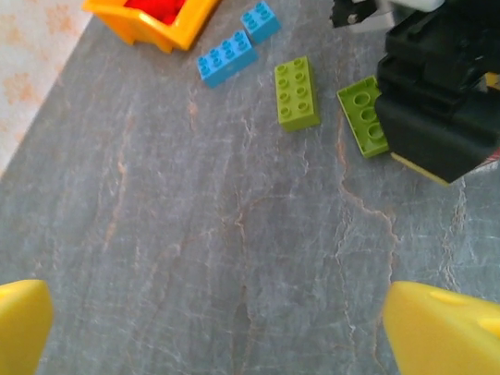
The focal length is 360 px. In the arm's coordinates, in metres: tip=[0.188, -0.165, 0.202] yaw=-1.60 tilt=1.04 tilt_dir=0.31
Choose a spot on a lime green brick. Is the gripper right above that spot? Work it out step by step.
Lime green brick: pixel (295, 78)
Where the gripper would land: (367, 333)
Offset right in the image: about -0.016 m
Offset up in the image: about 0.208 m
Image right, in the arm's axes = (cos(yaw), sin(yaw)) = (cos(-1.60), sin(-1.60)) = (-0.029, -1.000)
Image up, in the arm's axes = (-sin(yaw), cos(yaw)) = (1.000, -0.029)
Move = offset right * image right + offset up * image up = -0.016 * (-0.029, -1.000) + 0.208 * (1.000, -0.029) = (0.208, 0.010) m
Target = tip + move = (0.188, -0.165) + (0.208, 0.010) = (0.396, -0.155) m
Distance to move = sqrt(0.208^2 + 0.010^2) = 0.208 m
Lined up (within 0.02 m)? 0.208 >= 0.02, so no
